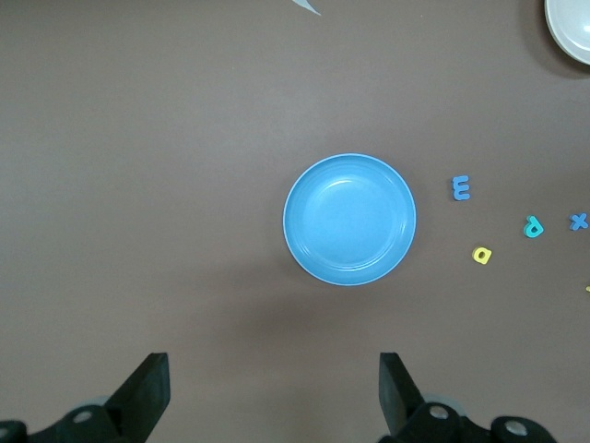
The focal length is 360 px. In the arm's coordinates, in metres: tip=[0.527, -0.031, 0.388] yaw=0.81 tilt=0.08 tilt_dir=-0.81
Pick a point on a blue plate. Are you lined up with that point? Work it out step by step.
Blue plate: at (348, 216)
Going straight down, the gripper lands at: (292, 226)
Gap right in the picture ≈ 0.087 m
Gap up in the picture ≈ 0.011 m
Picture right, in the arm's axes = (cos(yaw), sin(yaw)) = (cos(0.81), sin(0.81)) = (0.689, 0.724)
Picture up, in the arm's axes = (-sin(yaw), cos(yaw)) = (-0.724, 0.689)
Move = gap right × picture right + gap up × picture up = 0.087 × (0.689, 0.724) + 0.011 × (-0.724, 0.689) = (0.052, 0.071) m
New position = tip + move = (0.527, -0.031) + (0.052, 0.071) = (0.579, 0.040) m
Length of the move = √(0.052² + 0.071²) = 0.088 m
Lined up (within 0.02 m)? 0.088 ≥ 0.02, so no
